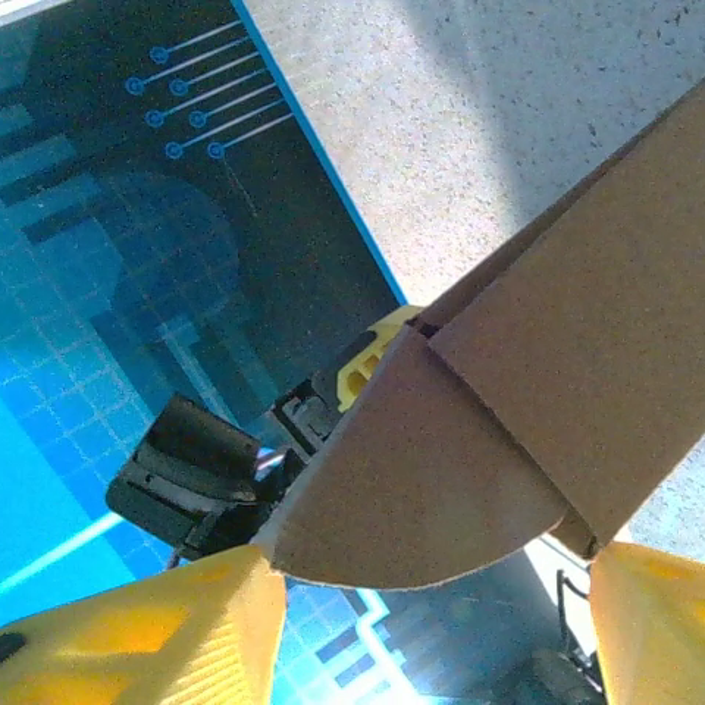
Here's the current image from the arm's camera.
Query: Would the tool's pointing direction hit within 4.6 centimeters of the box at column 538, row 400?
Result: yes
